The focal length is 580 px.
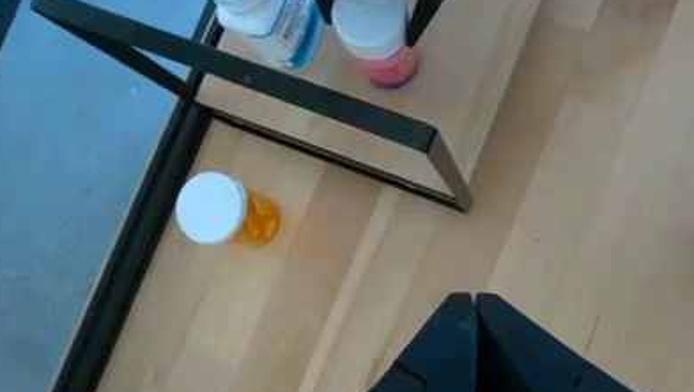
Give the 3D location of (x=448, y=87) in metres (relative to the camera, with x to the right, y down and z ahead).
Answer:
(0.065, -0.068, 0.359)

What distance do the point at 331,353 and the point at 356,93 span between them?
0.584 ft

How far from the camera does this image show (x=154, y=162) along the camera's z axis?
0.443m

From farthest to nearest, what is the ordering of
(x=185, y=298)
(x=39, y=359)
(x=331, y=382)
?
(x=39, y=359)
(x=185, y=298)
(x=331, y=382)

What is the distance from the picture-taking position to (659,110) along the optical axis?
0.362 m

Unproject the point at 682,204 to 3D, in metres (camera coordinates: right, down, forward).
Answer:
(0.218, 0.005, 0.348)

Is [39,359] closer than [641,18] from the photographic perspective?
No

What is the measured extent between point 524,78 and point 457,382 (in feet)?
1.172

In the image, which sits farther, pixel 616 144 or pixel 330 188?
pixel 330 188

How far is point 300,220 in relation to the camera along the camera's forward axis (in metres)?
0.421

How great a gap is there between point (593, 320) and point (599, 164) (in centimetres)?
10.4

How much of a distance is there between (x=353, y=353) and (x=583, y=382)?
1.108ft

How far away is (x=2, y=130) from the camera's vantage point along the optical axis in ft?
4.999

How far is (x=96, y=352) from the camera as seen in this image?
438 millimetres

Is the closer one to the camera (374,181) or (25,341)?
(374,181)

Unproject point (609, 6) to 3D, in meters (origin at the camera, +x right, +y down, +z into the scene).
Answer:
(0.182, -0.132, 0.384)

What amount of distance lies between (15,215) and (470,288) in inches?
54.72

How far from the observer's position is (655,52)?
0.370 metres

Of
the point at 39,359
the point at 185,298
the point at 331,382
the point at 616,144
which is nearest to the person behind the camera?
the point at 616,144

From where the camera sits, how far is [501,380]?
0.075m

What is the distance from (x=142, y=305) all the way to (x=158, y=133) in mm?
1018

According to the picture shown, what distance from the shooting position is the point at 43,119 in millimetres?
1494

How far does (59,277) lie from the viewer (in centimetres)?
138.9
